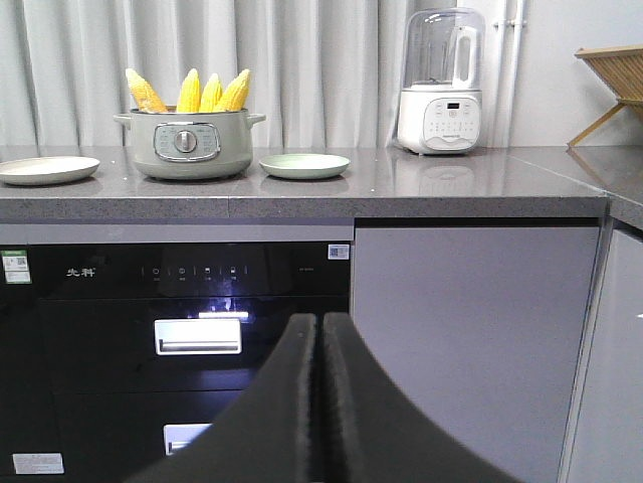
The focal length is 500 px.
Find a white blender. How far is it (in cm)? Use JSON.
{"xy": [440, 96], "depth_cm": 125.1}
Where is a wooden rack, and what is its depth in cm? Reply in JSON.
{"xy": [617, 65], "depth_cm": 126.2}
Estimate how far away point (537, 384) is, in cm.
102.0
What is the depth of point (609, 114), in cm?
143.1
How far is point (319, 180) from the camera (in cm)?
100.8
